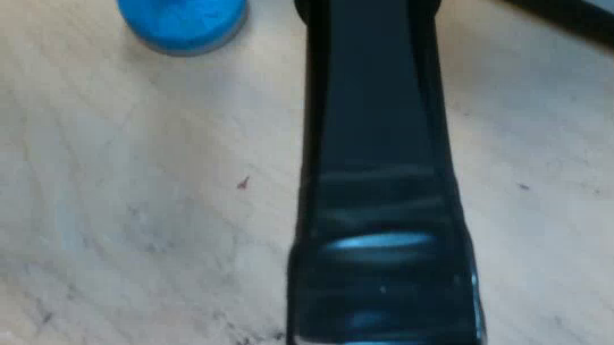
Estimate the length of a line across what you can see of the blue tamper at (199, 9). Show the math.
Real size ≈ 4.9 cm
Edge pixels: (119, 9), (246, 9)
Size in pixels = 246 - 119 = 127 px
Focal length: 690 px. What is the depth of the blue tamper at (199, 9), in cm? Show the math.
Distance = focal length · real size / size in pixels = 690 · 4.9 / 127 = 26.6 cm
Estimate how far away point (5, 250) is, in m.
0.250
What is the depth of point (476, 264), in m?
0.248
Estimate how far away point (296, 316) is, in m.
0.089
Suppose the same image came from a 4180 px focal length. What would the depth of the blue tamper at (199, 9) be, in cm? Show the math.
Distance = focal length · real size / size in pixels = 4180 · 4.9 / 127 = 161.3 cm
